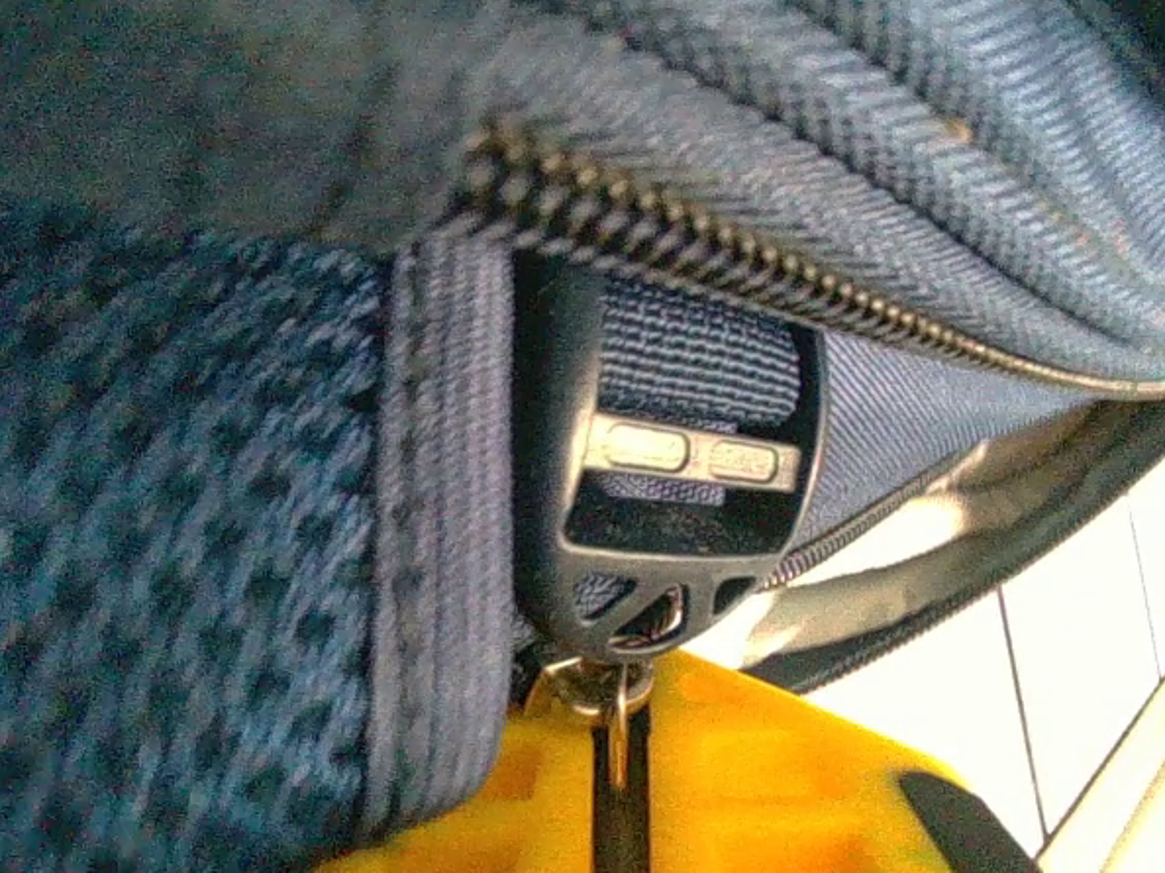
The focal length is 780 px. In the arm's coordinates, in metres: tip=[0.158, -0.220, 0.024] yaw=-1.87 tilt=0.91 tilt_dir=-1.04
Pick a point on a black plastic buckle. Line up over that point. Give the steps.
Black plastic buckle: at (661, 501)
Spot straight below the gripper: (547, 672)
Offset right in the picture ~ -0.012 m (measured in the arm's xy plane; from this camera angle, the point appears right of the landing spot)
Offset up in the picture ~ 0.021 m
Picture right, in the arm's axes = (cos(yaw), sin(yaw)) = (cos(-1.87), sin(-1.87)) = (-0.295, -0.956)
Picture up, in the arm's axes = (-sin(yaw), cos(yaw)) = (0.956, -0.295)
Move = offset right * picture right + offset up * picture up = -0.012 * (-0.295, -0.956) + 0.021 * (0.956, -0.295) = (0.024, 0.005) m
New position = tip + move = (0.158, -0.220) + (0.024, 0.005) = (0.182, -0.215) m
Length of the move = sqrt(0.024**2 + 0.005**2) = 0.025 m
Lined up already (within 0.02 m)? 0.025 >= 0.02, so no
